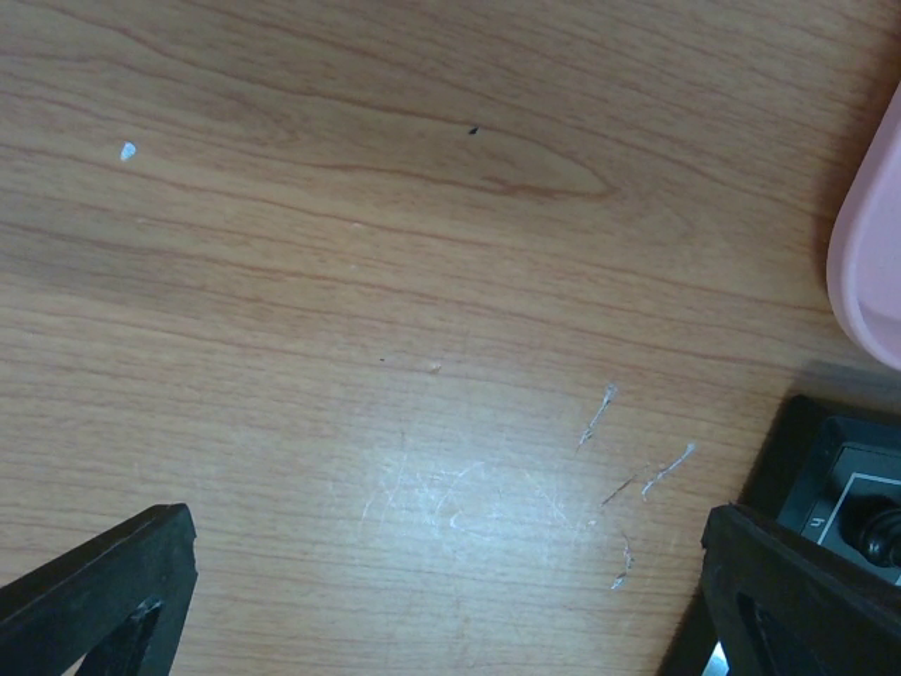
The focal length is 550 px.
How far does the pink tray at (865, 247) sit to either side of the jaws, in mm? Right by 108 millimetres
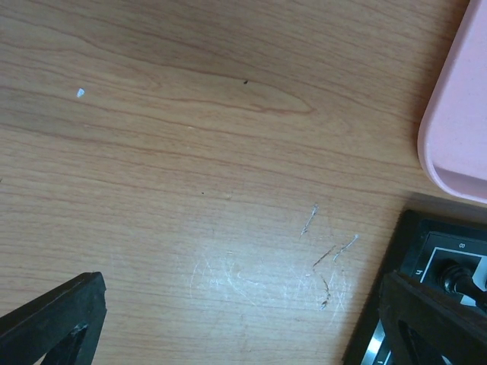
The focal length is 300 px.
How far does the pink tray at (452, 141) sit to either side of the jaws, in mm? Right by 115 millimetres
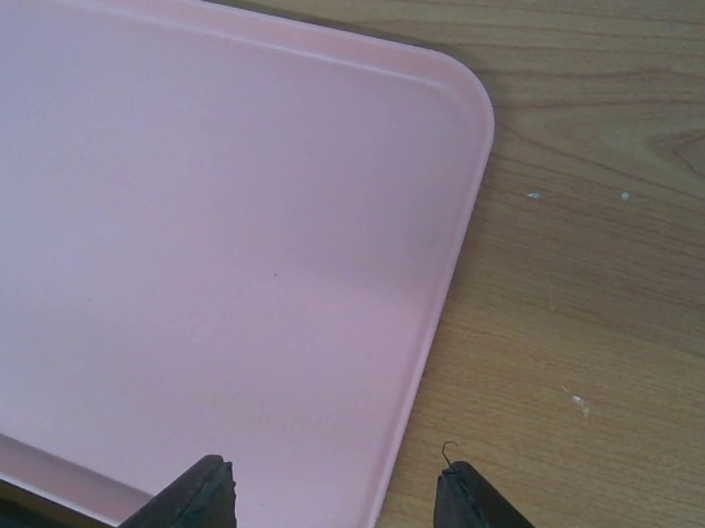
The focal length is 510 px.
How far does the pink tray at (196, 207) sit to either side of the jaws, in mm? Left by 64 millimetres
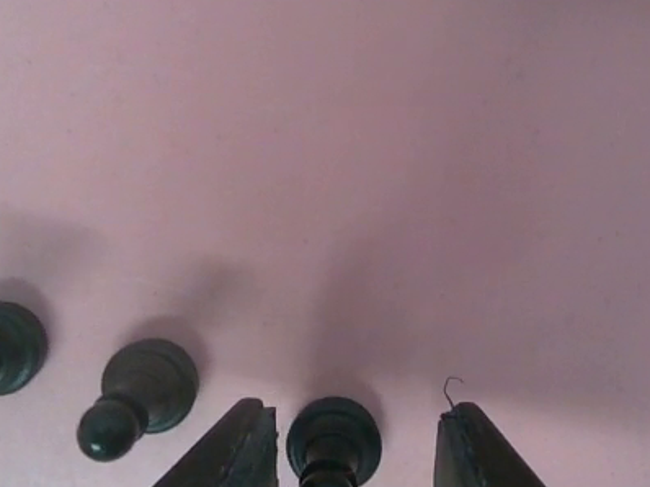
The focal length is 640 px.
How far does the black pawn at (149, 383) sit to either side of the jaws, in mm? Left by 33 millimetres
